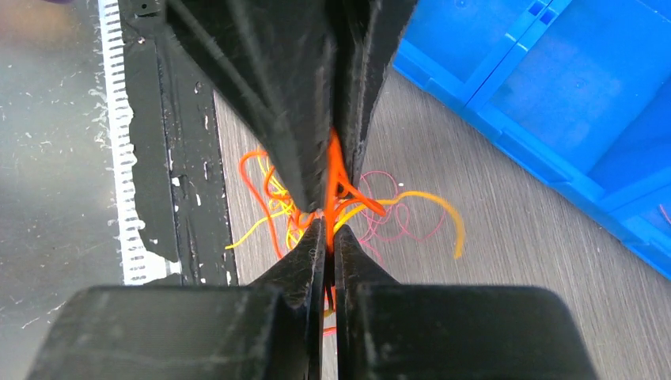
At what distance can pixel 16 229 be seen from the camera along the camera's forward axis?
39.5 centimetres

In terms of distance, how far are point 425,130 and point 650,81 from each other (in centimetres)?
23.3

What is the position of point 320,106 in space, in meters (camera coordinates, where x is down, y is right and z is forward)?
(-0.022, -0.005, 0.091)

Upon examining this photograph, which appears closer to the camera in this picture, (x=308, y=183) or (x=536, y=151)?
(x=308, y=183)

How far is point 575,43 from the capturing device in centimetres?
36.0

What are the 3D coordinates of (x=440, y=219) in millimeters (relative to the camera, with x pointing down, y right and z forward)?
(30, 107, 357)

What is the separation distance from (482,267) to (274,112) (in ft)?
1.066

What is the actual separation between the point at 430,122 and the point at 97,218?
15.36 inches

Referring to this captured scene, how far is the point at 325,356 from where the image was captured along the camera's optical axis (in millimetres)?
351

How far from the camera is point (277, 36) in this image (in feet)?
0.227

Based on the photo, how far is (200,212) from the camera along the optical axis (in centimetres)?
38.1

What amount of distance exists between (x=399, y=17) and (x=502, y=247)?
322 mm

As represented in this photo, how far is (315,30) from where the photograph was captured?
0.240 feet

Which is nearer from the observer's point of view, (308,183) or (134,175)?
(308,183)

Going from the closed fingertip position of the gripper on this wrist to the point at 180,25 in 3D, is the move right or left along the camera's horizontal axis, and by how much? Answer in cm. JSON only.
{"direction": "left", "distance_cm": 4.2}

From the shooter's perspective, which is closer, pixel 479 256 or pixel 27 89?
pixel 479 256

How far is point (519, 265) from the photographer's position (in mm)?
346

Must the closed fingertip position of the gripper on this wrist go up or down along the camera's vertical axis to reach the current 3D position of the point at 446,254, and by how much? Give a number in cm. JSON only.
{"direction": "down", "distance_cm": 4.9}

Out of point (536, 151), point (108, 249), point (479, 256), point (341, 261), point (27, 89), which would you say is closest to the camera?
point (341, 261)

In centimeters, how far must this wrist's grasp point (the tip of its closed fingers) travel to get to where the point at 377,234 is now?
21.9

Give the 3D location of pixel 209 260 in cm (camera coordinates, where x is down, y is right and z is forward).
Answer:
(7.6, -14.1, 37.5)

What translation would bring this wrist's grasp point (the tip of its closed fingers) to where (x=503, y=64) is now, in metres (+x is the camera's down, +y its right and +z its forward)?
(-0.118, 0.136, 0.121)

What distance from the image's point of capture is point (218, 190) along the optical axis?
15.03 inches

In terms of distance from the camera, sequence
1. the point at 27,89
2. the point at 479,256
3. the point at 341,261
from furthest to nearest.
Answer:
the point at 27,89 → the point at 479,256 → the point at 341,261

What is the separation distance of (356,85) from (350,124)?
14 mm

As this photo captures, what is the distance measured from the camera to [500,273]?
1.137 feet

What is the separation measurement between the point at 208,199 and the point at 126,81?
0.580 ft
